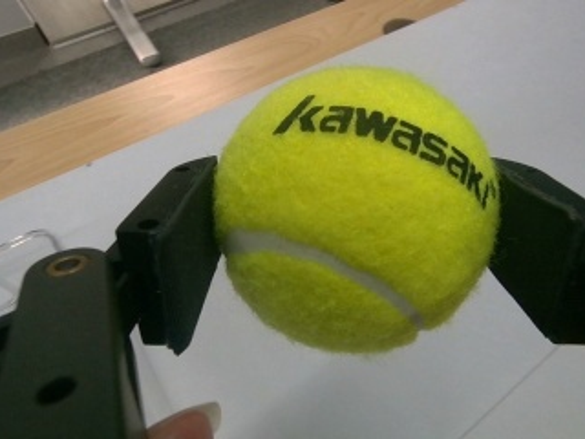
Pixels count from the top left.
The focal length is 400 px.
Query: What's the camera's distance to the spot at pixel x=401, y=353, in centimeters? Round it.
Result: about 23 centimeters
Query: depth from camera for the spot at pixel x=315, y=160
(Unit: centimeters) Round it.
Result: about 8 centimeters
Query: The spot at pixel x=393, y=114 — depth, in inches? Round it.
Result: about 3 inches
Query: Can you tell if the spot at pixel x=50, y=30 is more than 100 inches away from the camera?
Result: no
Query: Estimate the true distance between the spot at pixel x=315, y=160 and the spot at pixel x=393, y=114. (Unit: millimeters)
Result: about 19 millimeters
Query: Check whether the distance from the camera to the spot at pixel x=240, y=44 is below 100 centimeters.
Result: yes
